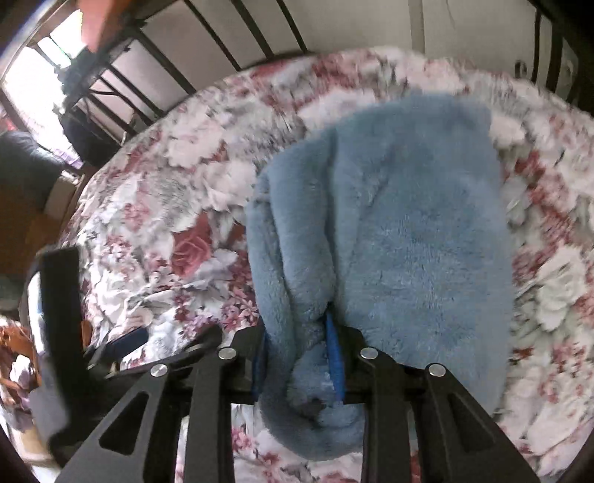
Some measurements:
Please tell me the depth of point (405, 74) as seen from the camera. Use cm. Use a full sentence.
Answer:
Point (405, 74) appears at a camera distance of 19.0 cm.
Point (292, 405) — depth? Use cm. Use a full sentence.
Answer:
The distance between the lens and point (292, 405) is 9.2 cm.
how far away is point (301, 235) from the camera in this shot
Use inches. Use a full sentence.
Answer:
From the lens, point (301, 235) is about 4.6 in away.
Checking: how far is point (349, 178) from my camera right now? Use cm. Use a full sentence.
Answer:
Relative to the camera, point (349, 178) sits at a depth of 13.3 cm.
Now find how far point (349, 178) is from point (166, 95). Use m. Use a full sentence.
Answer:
The real-world distance between point (166, 95) and point (349, 178) is approximately 1.041 m.
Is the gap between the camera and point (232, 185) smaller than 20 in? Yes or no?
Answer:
yes
